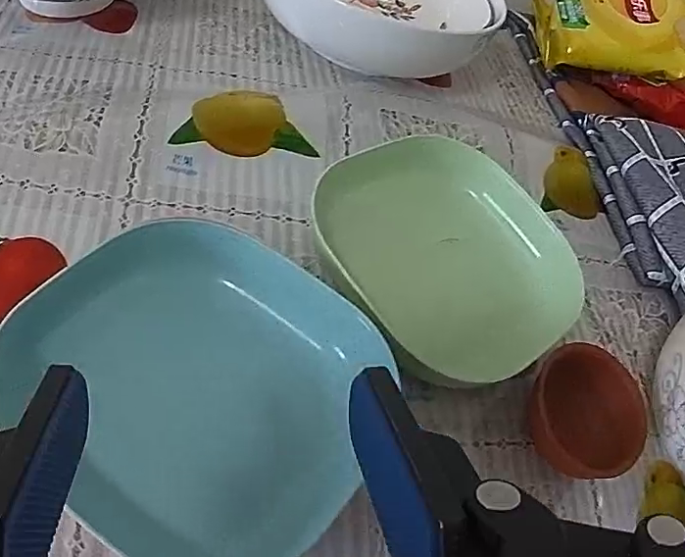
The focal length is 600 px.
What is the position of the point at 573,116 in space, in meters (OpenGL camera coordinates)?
(0.199, 0.129, -0.468)

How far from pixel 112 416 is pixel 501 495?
182mm

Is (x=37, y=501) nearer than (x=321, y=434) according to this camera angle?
Yes

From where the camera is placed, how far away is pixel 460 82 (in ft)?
1.491

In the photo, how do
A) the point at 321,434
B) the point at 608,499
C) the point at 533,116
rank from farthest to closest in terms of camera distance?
the point at 533,116, the point at 608,499, the point at 321,434

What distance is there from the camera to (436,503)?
3.21 inches

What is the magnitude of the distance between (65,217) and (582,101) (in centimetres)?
42.2

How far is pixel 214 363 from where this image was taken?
250 mm

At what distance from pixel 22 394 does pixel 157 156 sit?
16.0 cm

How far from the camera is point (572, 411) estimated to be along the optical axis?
291 mm

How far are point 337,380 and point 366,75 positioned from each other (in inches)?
9.92

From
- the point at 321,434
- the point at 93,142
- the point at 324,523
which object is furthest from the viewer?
the point at 93,142

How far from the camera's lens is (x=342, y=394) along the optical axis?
25.2 centimetres

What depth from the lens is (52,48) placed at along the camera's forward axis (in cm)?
34.1

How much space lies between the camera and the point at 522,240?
0.353 meters

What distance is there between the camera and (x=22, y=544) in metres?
0.069

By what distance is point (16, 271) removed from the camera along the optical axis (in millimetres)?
251

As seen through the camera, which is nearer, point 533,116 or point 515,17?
point 533,116

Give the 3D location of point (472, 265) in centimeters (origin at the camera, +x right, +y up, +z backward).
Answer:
(7.5, 0.7, -34.1)

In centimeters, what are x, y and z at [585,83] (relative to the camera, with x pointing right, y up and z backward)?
(23.2, 17.1, -50.8)

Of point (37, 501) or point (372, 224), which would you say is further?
point (372, 224)

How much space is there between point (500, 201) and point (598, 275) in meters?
0.087

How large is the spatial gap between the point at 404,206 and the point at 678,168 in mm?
244
